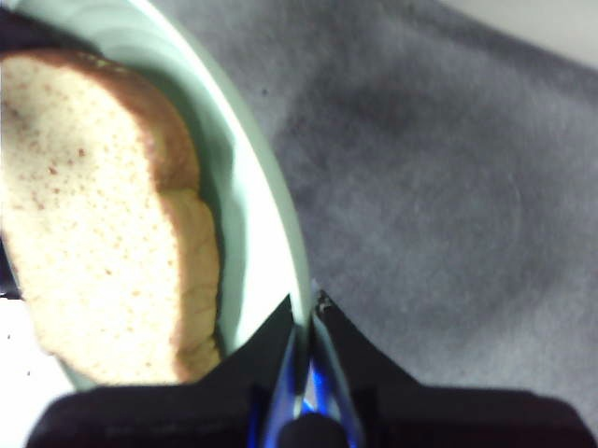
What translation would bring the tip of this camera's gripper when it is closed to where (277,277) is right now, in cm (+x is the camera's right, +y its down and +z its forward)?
(-0.9, -0.8, 0.5)

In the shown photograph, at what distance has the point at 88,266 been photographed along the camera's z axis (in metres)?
0.161

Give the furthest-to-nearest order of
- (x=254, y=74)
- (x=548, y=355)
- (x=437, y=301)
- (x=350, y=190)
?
(x=254, y=74)
(x=350, y=190)
(x=437, y=301)
(x=548, y=355)

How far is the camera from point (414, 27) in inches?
11.04

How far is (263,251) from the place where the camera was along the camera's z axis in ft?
0.457

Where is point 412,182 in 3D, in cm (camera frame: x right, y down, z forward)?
(6.7, -2.5, 26.5)

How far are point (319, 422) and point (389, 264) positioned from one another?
0.663 ft

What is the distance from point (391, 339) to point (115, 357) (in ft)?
0.514

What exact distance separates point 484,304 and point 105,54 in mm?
213

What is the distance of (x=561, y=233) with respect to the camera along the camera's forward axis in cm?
21.7

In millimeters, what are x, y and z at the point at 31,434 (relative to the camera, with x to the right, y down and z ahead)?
(-36, 27, 54)

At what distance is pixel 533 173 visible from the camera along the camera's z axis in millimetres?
230

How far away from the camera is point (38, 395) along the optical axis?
0.405 metres

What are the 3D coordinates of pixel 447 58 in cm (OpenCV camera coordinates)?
(8.9, -10.4, 26.7)

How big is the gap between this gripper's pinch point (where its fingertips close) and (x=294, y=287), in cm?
2.8

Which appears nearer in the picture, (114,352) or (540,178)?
(114,352)

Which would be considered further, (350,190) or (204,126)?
(350,190)

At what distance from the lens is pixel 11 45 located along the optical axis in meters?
0.152

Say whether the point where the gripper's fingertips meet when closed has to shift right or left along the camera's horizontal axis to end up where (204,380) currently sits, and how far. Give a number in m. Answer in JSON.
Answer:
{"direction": "left", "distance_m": 0.020}

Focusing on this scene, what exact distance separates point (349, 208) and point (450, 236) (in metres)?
0.069

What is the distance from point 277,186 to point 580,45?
0.198 m

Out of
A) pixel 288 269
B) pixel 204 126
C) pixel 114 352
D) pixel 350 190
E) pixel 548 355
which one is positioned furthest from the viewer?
pixel 350 190

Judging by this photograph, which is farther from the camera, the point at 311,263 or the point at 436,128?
the point at 311,263

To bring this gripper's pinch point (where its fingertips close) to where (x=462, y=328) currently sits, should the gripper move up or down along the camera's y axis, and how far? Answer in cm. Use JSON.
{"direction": "down", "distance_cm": 3.3}

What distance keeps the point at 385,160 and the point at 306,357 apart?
0.188m

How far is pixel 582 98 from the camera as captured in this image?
22.5 centimetres

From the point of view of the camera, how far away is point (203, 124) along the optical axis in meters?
0.140
